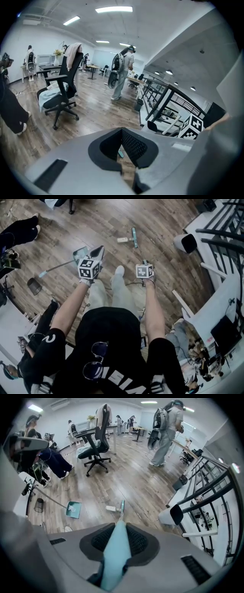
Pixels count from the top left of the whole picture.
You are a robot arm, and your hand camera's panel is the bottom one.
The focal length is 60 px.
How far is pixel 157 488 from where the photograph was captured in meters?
0.98

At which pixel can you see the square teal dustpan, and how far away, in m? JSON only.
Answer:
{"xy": [73, 510], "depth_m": 0.728}

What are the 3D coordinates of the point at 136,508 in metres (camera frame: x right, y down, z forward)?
(0.226, 0.193, 0.801)

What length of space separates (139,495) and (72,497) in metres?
1.15

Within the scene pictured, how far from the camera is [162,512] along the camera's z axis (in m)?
0.69

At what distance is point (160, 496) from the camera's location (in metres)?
0.90

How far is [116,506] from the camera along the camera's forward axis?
0.80 meters

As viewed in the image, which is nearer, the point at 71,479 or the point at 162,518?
the point at 162,518

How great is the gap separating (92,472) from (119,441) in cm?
245.9

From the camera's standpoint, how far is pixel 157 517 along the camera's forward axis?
743 mm

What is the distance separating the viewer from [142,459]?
140.9 cm

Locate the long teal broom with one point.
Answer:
(114,562)

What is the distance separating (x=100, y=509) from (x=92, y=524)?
0.24 m

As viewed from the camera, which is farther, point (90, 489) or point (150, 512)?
point (90, 489)

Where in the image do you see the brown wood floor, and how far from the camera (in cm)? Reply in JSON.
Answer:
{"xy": [126, 480], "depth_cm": 102.6}

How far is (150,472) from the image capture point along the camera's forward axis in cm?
117.6

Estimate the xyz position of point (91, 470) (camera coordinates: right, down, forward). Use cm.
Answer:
(-64.4, -52.1, 112.4)

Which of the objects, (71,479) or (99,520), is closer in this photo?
(99,520)

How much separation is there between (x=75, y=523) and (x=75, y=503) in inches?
11.98

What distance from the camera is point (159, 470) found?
1.24m
